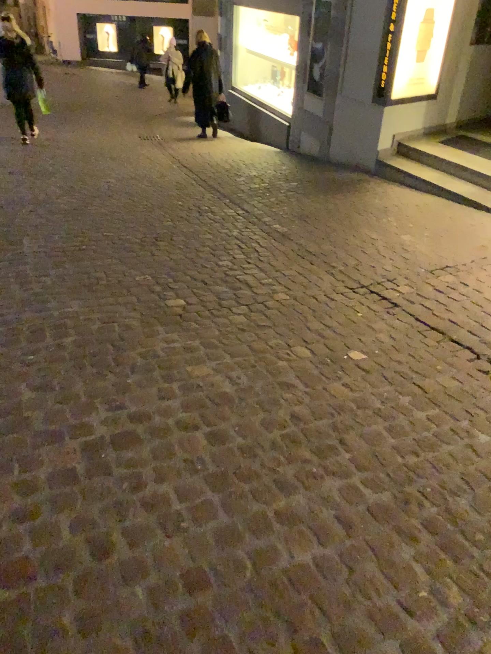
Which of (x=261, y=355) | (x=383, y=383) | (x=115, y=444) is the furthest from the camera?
(x=261, y=355)

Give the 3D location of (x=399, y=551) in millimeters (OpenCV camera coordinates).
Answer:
(443, 665, 1553)

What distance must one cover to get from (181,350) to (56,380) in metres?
0.58

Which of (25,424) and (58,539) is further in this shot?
(25,424)

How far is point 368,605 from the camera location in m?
1.39

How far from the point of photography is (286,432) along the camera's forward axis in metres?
2.01

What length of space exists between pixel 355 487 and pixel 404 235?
2861mm

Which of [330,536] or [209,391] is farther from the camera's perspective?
[209,391]

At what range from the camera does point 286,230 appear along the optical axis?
14.0ft

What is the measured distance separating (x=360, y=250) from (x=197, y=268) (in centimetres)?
124

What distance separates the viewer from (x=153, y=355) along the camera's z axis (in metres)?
2.45

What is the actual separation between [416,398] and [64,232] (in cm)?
279

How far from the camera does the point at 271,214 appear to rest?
457 cm

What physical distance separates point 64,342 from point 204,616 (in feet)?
4.95

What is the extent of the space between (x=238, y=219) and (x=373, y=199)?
1.36 meters

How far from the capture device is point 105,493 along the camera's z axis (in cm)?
167

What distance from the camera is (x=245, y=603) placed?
1374 mm

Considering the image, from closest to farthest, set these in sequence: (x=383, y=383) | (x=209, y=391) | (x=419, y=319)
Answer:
(x=209, y=391) → (x=383, y=383) → (x=419, y=319)

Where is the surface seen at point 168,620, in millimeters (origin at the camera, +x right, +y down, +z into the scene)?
(-183, 729, 1312)

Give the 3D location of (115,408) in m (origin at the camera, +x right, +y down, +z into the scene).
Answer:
(-0.49, 0.34, 2.06)

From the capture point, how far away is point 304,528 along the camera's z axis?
1601 mm

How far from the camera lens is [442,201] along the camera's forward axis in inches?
193
